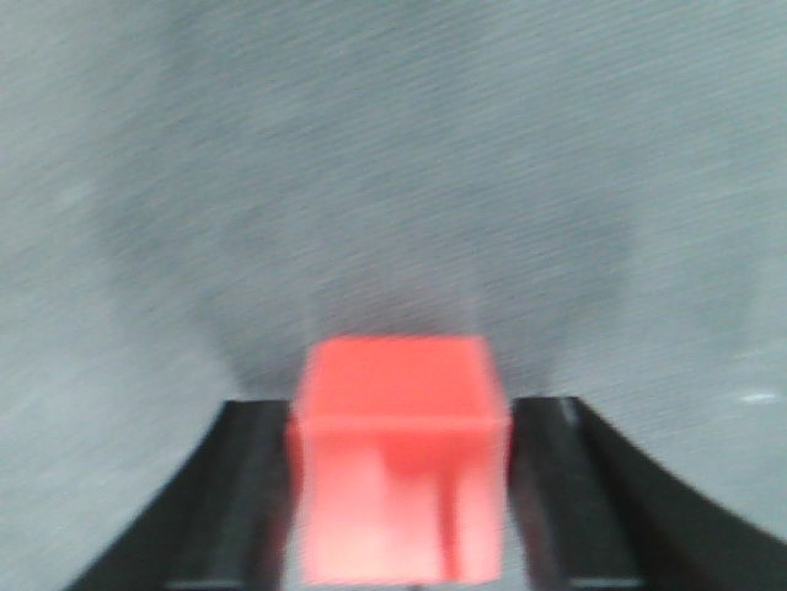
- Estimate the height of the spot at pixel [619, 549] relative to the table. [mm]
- approximately 60mm
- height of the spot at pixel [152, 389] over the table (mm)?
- approximately 0mm
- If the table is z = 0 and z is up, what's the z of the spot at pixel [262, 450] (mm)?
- approximately 40mm
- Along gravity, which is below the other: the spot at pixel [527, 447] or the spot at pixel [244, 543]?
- the spot at pixel [527, 447]
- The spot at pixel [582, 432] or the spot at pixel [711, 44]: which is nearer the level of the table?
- the spot at pixel [711, 44]
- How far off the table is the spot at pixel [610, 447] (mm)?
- approximately 40mm
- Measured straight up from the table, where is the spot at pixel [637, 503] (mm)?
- approximately 55mm
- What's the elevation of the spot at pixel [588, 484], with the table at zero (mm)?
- approximately 47mm
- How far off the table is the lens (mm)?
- approximately 118mm
